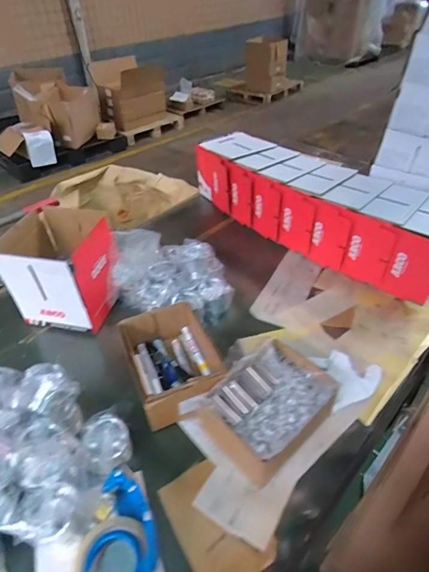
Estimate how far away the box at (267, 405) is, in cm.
62.1
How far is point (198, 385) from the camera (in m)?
0.653
